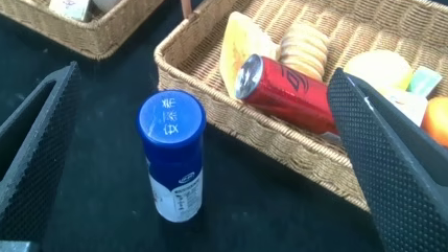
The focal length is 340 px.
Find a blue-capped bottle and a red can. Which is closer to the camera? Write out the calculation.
Blue-capped bottle: at (171, 118), depth: about 23.9 cm
Red can: at (289, 95), depth: about 34.9 cm
Comparison: 23.9 < 34.9
Closer to the camera: blue-capped bottle
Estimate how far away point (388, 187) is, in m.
0.09
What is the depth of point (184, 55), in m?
0.49
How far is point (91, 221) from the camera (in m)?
0.37
